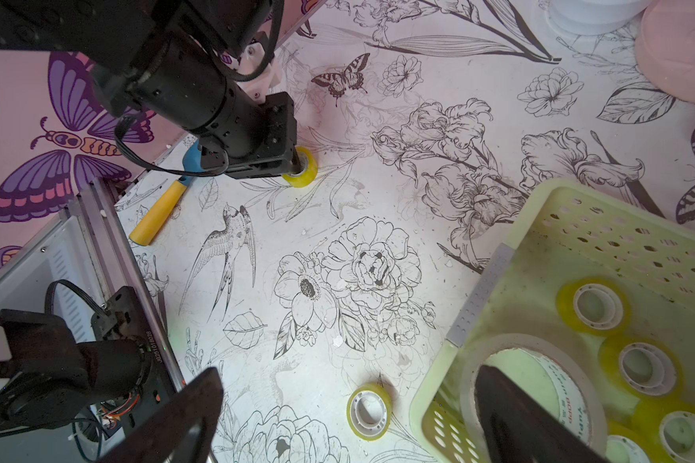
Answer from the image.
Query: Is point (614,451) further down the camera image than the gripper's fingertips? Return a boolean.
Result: true
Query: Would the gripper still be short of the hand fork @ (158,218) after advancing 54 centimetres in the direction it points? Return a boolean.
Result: false
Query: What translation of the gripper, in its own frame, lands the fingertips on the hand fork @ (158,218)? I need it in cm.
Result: 28.2 left, 6.8 down, 29.3 forward
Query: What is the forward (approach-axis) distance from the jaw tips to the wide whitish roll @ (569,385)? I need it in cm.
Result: 7.7
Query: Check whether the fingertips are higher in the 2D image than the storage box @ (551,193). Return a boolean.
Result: false
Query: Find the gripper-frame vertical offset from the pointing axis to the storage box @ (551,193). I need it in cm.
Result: 2.0 up
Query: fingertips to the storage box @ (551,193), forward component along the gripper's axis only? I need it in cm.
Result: 13.8
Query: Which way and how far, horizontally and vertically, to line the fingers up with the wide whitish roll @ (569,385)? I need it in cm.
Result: 17.2 right, 10.6 down
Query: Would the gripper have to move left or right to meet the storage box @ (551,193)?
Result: right
